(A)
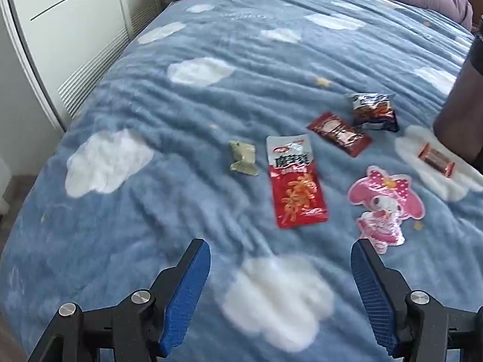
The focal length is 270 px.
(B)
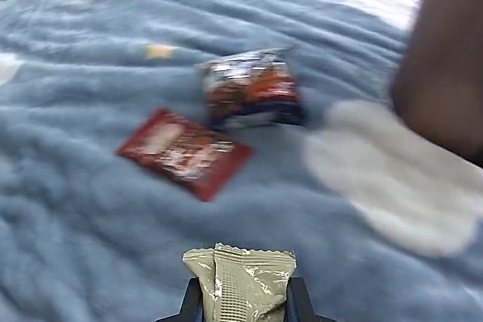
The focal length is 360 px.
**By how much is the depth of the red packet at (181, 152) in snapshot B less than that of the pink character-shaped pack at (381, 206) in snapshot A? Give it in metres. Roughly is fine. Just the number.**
0.06

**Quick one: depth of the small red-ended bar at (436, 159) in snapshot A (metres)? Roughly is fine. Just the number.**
0.36

